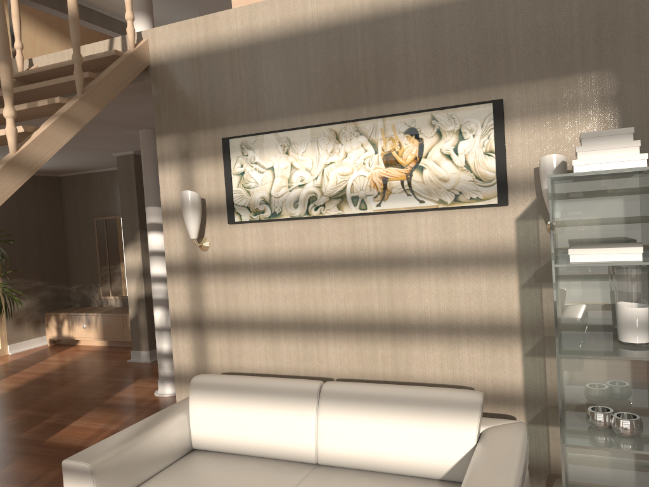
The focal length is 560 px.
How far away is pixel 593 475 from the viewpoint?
2.29 meters

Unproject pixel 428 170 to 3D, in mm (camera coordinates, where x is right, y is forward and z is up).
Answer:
(508, 2740, 357)

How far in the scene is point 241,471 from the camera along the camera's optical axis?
8.22 ft

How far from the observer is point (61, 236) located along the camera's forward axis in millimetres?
8231

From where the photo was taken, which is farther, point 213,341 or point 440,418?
point 213,341

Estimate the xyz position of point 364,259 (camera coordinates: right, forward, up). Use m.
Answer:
(0.21, 2.92, -0.08)

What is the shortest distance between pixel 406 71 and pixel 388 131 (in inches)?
11.9

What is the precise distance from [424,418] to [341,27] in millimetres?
1945

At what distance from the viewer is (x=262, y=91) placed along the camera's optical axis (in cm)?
309

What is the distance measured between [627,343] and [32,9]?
5.41 m

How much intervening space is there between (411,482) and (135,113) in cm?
334

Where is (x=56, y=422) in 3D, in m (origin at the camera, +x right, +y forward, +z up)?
(-2.17, 4.55, -1.45)

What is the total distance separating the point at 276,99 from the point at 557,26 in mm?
1423

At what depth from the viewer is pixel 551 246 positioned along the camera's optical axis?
6.46ft

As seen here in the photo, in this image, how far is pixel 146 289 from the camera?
6.44 metres

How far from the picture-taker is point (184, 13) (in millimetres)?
9462

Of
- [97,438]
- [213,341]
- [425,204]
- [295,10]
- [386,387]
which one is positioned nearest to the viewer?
[386,387]

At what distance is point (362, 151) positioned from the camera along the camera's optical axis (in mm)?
2868

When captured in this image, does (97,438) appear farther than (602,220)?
Yes

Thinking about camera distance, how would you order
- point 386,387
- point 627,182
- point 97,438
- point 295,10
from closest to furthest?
point 627,182 → point 386,387 → point 295,10 → point 97,438

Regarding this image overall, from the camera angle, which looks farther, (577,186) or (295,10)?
(295,10)

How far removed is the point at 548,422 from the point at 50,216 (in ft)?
24.5

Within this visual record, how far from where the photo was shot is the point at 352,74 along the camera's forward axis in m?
2.88
